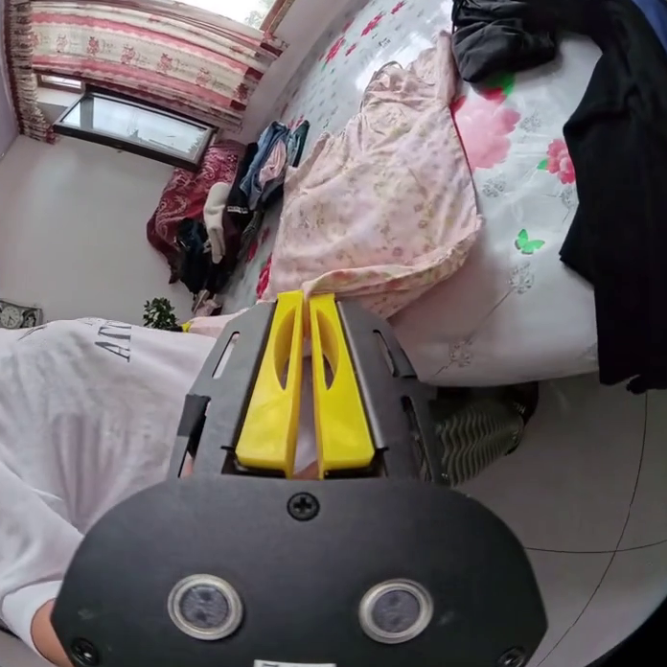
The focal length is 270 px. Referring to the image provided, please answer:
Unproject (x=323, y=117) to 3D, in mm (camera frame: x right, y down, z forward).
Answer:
(-12, -797, 797)

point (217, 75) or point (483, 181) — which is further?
point (217, 75)

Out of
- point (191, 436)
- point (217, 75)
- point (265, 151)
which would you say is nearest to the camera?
point (191, 436)

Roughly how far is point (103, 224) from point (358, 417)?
251.6 centimetres

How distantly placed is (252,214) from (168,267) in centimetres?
131.7

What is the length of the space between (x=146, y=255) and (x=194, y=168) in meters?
0.828

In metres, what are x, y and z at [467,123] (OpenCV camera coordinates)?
(0.230, -0.323, 0.321)

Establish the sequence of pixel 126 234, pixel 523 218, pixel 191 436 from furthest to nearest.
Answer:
pixel 126 234, pixel 523 218, pixel 191 436

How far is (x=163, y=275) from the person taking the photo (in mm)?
1891

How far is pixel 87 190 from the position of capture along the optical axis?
1.396m

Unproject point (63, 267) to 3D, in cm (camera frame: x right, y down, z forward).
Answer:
(-203.3, -43.6, 132.3)

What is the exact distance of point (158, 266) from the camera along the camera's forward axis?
186.0cm

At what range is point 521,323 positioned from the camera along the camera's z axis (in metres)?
0.250

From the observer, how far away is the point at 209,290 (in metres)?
1.455

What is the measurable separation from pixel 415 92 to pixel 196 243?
1.162 meters

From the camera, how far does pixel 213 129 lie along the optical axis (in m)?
1.687

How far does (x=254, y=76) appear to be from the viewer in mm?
1197

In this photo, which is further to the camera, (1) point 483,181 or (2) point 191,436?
(1) point 483,181

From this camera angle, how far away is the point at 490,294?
0.280 metres

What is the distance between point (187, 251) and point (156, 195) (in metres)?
1.311

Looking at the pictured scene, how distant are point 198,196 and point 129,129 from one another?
902 millimetres

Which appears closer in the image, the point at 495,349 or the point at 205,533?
the point at 205,533

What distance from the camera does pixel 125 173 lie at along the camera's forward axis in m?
1.599
